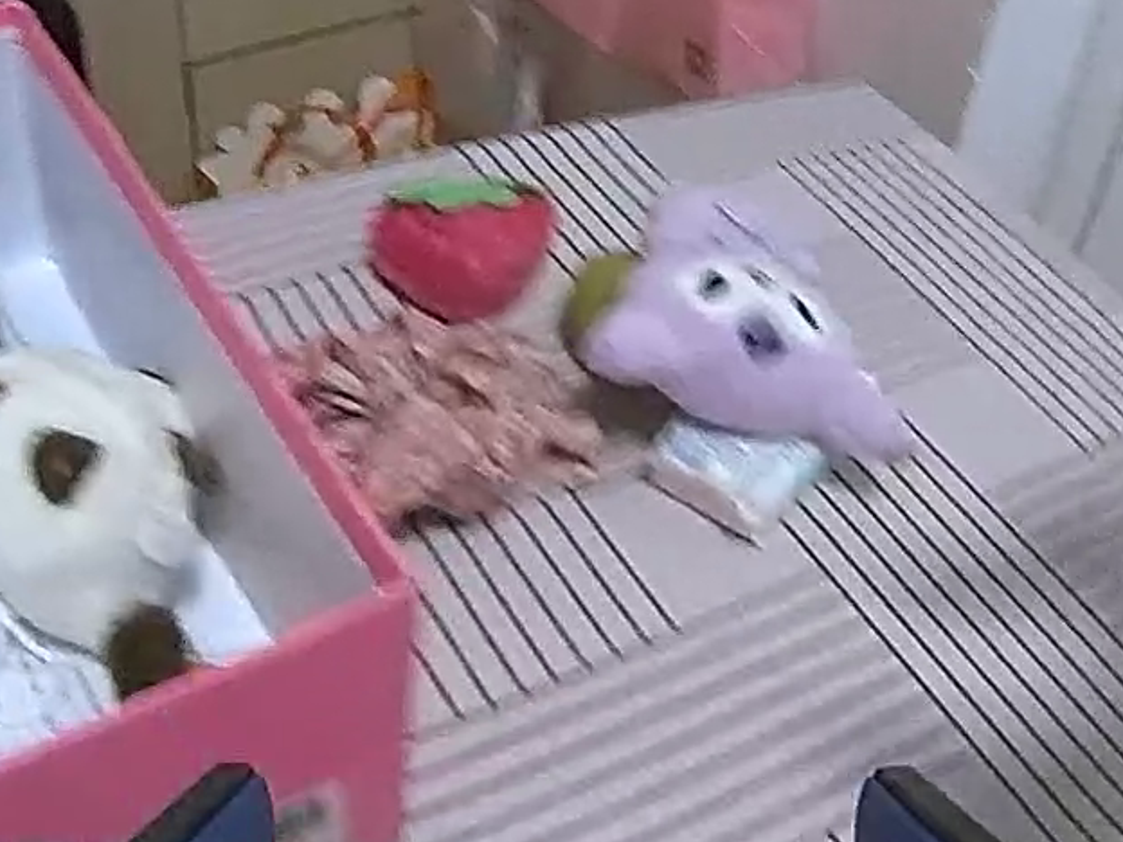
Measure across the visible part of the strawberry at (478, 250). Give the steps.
Actual size ≈ 5.9 cm
Endpoints: (377, 217), (537, 270)
Size in pixels = √((537 − 377)² + (270 − 217)²) = 169 px
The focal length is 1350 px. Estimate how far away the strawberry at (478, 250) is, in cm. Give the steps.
Distance = focal length × actual size / size in pixels = 1350 × 5.9 / 169 = 47.1 cm
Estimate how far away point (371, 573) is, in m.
0.262
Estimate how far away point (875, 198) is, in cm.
55.8
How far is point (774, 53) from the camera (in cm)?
91.7
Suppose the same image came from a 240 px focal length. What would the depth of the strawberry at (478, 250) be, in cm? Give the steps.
Distance = focal length × actual size / size in pixels = 240 × 5.9 / 169 = 8.4 cm
